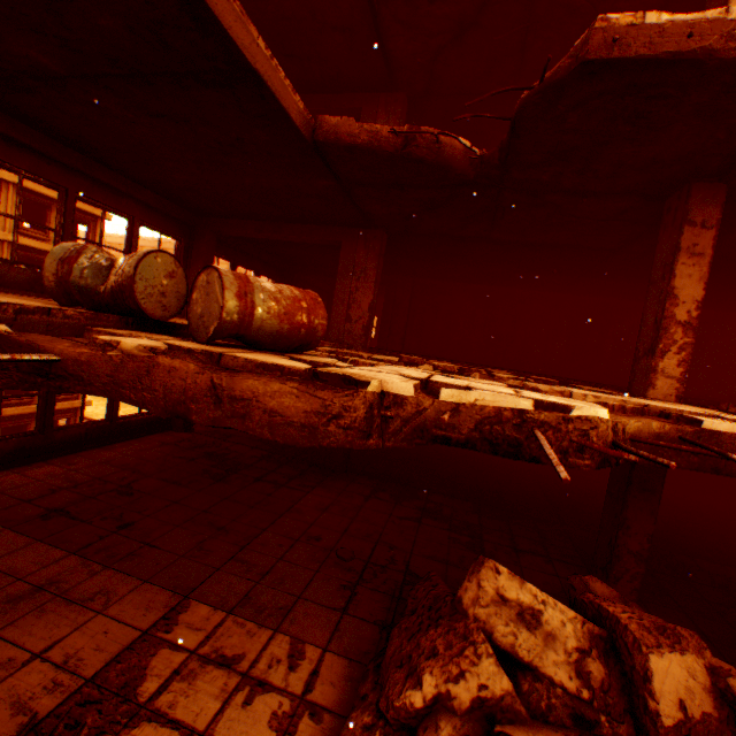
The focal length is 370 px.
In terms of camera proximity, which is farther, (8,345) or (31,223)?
(31,223)

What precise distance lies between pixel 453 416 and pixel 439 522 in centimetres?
553

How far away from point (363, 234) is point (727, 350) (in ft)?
36.9

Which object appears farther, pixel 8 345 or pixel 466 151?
pixel 466 151

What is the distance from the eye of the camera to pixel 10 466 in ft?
20.9

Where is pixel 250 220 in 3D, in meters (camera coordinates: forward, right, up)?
(9.10, -2.92, 3.65)

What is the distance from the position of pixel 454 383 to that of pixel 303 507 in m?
5.20

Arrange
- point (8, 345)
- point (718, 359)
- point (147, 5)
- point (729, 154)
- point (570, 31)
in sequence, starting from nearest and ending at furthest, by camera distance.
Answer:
1. point (8, 345)
2. point (147, 5)
3. point (729, 154)
4. point (570, 31)
5. point (718, 359)

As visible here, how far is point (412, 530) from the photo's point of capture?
640cm

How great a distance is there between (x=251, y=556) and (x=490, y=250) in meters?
7.71

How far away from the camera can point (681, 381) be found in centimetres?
462

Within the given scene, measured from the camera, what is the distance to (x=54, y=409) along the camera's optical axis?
23.1 feet

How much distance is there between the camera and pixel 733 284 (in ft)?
27.0

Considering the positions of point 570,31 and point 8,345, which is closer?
point 8,345

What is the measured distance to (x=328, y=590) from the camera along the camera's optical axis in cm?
455

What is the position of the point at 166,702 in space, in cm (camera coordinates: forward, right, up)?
(296, -162, -268)

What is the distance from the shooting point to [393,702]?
2432 millimetres

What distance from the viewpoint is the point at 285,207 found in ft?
25.5

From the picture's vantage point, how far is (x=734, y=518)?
32.4 ft

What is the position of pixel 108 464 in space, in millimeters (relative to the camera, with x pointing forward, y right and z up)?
(7168, -5051, -1870)

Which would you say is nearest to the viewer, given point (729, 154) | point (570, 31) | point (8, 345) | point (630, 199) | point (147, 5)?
point (8, 345)

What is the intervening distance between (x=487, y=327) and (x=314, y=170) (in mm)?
8507

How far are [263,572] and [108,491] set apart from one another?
3.34 metres
